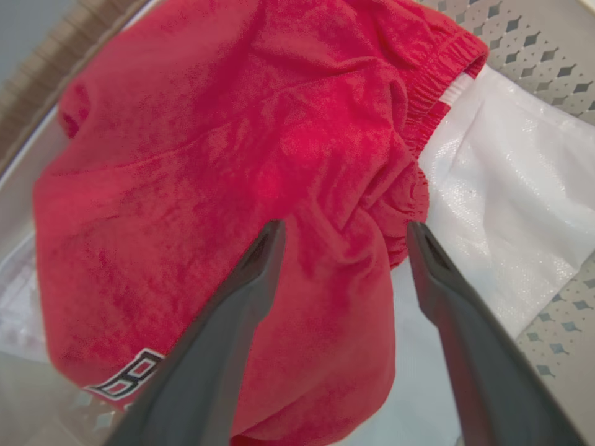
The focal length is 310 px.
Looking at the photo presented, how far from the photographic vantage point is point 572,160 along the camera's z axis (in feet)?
0.468

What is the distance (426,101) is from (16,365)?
0.673 ft

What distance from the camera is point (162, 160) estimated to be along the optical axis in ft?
0.355

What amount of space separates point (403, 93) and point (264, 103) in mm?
65

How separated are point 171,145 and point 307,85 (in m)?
0.067

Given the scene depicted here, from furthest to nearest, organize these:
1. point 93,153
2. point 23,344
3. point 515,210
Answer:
point 515,210 → point 23,344 → point 93,153

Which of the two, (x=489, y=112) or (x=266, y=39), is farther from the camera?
(x=489, y=112)

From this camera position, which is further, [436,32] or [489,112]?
[489,112]

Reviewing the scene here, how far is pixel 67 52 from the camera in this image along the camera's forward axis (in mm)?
97

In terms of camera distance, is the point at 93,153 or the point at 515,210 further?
the point at 515,210

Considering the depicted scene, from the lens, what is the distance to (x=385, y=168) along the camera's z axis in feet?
0.457

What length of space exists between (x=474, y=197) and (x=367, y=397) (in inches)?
4.89

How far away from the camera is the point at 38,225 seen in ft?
0.315

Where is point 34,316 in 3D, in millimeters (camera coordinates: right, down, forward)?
(-97, 35, 120)

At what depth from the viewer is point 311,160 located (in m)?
0.138

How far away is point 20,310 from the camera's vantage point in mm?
117

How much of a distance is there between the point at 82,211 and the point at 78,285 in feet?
0.085

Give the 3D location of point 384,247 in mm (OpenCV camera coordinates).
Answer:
(42, 12, 140)

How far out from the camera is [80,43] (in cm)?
9.8

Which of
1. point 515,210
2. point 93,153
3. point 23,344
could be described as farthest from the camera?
point 515,210

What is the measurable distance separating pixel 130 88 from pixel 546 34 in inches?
7.38

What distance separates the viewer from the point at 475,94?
0.161m

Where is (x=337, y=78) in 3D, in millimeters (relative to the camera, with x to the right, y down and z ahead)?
(19, -68, 138)
